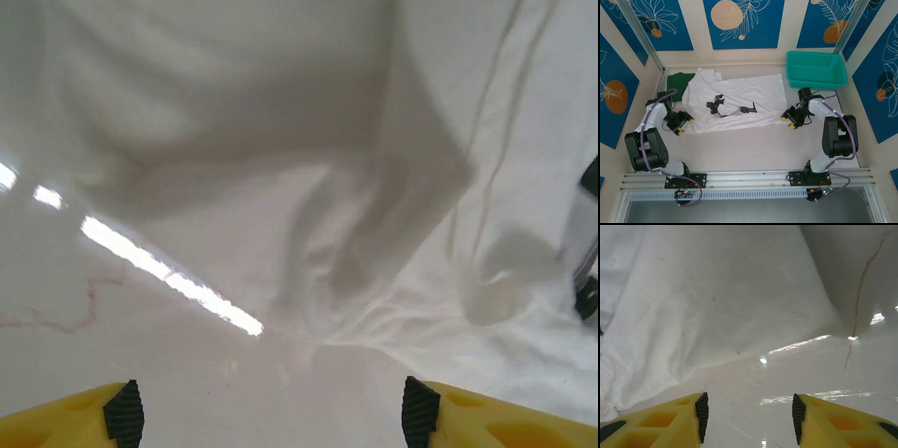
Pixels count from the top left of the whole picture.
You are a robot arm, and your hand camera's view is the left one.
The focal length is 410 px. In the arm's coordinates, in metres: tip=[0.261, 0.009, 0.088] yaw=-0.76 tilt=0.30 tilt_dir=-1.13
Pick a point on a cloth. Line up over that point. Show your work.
Cloth: pixel (369, 209)
Going straight down, the gripper lands at: (218, 251)
Error right in the image ≈ 0.059 m
Error up in the image ≈ 0.009 m
Image right, in the arm's axes = (cos(yaw), sin(yaw)) = (cos(-0.76), sin(-0.76)) = (0.725, -0.689)
Image up, in the arm's axes = (-sin(yaw), cos(yaw)) = (0.689, 0.725)
Move = error right × image right + error up × image up = 0.059 × (0.725, -0.689) + 0.009 × (0.689, 0.725) = (0.049, -0.034) m
Goal = tip + move = (0.261, 0.009) + (0.049, -0.034) = (0.310, -0.025) m
Length of the move = √(0.049² + (-0.034)²) = 0.060 m
Already lined up (within 0.02 m)? 0.060 ≥ 0.02, so no
